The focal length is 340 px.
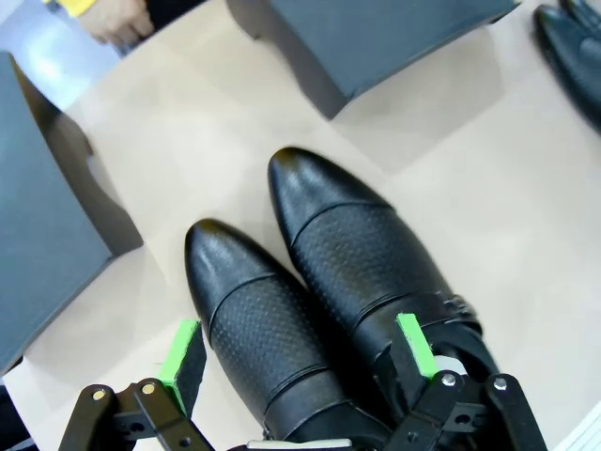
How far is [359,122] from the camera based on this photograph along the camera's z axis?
0.28m

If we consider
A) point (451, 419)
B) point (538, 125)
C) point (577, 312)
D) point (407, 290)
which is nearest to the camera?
point (451, 419)

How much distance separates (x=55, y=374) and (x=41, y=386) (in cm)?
3.6

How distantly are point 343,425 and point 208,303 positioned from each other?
0.12 m

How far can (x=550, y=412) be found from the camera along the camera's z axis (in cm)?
22.5

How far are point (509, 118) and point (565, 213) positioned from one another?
10.4 cm

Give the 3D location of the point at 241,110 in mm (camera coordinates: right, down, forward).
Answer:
(-52, -107, 288)

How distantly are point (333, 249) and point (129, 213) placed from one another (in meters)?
0.19

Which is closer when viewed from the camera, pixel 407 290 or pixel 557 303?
pixel 407 290

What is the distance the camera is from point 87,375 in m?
0.27

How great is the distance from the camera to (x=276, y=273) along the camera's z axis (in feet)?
0.74

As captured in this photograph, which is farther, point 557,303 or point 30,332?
point 557,303

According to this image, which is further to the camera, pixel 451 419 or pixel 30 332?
pixel 30 332

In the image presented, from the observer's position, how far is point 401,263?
20.0cm

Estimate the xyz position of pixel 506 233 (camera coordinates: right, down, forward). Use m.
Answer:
(0.176, 0.002, 0.253)

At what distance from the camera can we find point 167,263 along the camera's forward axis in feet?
0.90

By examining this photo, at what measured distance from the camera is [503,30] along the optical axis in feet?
0.91

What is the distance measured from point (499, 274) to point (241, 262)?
0.21 m

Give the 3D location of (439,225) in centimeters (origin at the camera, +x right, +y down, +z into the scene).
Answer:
(11.3, -0.4, 26.0)

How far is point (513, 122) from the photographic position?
0.870ft

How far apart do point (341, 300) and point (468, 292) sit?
12.5 centimetres

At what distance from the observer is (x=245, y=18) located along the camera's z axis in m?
0.27

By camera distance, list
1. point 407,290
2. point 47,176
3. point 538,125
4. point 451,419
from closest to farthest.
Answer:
point 451,419, point 407,290, point 47,176, point 538,125
